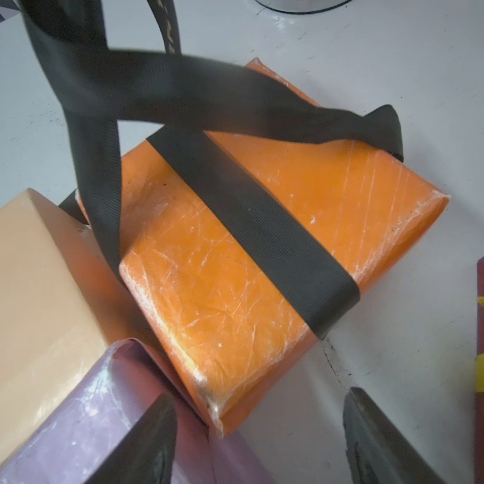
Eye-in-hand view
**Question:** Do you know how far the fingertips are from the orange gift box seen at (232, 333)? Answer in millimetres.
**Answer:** 26 mm

